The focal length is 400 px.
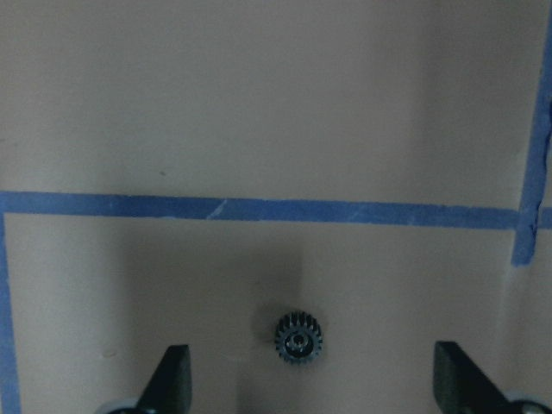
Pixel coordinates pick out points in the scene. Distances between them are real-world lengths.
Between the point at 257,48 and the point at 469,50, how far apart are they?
3.48 inches

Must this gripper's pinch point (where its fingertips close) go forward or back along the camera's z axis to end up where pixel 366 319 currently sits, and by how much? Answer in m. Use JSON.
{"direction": "forward", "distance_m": 0.029}

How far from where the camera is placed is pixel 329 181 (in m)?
0.177

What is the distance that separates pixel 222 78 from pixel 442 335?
156 millimetres

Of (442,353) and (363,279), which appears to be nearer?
(442,353)

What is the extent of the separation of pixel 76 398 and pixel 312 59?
19.8 cm

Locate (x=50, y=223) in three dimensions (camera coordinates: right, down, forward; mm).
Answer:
(-104, 7, 182)

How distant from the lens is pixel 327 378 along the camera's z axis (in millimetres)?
196

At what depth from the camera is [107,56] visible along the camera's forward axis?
0.168 metres

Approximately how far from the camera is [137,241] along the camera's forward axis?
0.183 meters

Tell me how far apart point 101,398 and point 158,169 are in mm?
119

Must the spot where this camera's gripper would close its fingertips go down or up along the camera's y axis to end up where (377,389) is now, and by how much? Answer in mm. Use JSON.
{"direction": "down", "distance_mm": 31}

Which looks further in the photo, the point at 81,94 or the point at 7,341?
the point at 7,341

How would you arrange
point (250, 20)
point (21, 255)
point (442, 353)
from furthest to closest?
point (21, 255) > point (250, 20) > point (442, 353)

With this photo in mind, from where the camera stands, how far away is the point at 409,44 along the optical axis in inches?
6.54

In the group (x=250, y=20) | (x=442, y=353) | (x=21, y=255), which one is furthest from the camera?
(x=21, y=255)

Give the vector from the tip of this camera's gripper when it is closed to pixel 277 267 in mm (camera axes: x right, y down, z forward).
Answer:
(-13, -30, 25)

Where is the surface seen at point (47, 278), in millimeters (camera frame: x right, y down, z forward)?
(-108, 33, 187)

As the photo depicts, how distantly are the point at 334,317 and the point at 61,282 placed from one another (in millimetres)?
129

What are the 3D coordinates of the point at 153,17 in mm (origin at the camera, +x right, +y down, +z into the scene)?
(-52, -79, 165)

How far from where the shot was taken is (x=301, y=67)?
6.63 inches

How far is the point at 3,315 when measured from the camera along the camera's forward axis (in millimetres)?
191

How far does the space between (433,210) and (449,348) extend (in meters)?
0.065

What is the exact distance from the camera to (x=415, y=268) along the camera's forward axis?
0.605 ft

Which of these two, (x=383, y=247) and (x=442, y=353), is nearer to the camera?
(x=442, y=353)

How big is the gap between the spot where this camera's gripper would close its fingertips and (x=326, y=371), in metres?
0.043

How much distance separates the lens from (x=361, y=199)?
179mm
